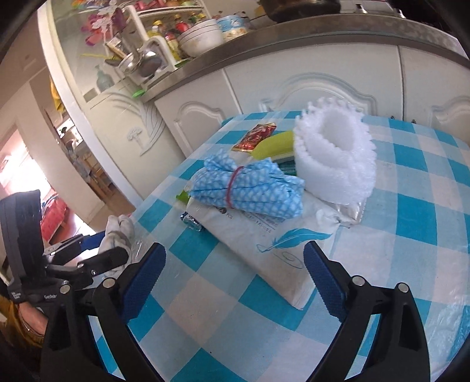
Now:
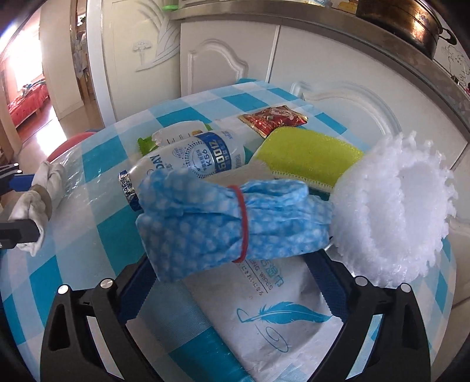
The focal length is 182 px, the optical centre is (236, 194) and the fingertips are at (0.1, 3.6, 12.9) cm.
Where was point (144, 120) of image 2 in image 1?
[171, 181]
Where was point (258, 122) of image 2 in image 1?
[245, 145]
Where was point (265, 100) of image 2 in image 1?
[245, 128]
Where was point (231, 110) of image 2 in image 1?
[226, 148]
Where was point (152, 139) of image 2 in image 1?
[185, 191]
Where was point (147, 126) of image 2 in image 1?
[175, 184]
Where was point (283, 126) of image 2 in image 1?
[262, 139]
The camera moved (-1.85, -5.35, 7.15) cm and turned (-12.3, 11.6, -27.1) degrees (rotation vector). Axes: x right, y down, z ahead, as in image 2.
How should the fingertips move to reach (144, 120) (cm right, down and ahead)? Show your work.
Match in image 1: (171, 181)
Lens distortion: too large to triangulate
Estimated depth ~ 20.7 cm
Right of the camera ~ -12.3 cm
Down from the camera ~ -10.0 cm
Offset = (right, down, depth) - fingertips = (-12.3, -10.0, 20.7) - (0.1, 3.6, 12.9) = (-12.4, -13.6, 7.8) cm
Between the fingers? no
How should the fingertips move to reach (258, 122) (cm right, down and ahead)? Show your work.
Match in image 1: (245, 145)
Lens distortion: too large to triangulate
Estimated depth ~ 20.9 cm
Right of the camera ~ 2.8 cm
Down from the camera ~ -8.8 cm
Offset = (right, down, depth) - fingertips = (2.8, -8.8, 20.9) - (0.1, 3.6, 12.9) = (2.7, -12.4, 8.0) cm
Between the fingers? no
